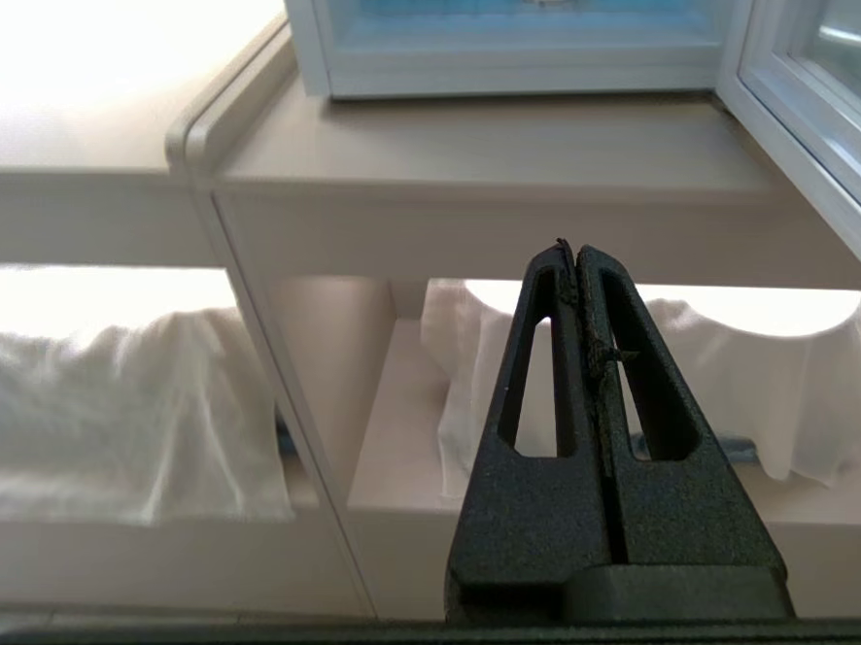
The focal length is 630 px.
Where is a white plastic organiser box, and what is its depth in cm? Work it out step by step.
Pixel: (465, 39)
Edge pixels: (292, 22), (743, 22)
Apparent span = 743 - 292 = 451 px
Real span ~ 34.7 cm
Depth = focal length * real span / apparent span = 630 * 34.7 / 451 = 48.5 cm
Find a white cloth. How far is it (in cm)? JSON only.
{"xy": [86, 401], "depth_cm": 79.8}
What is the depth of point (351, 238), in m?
0.498
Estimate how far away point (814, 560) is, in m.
0.857
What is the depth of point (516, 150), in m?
0.491
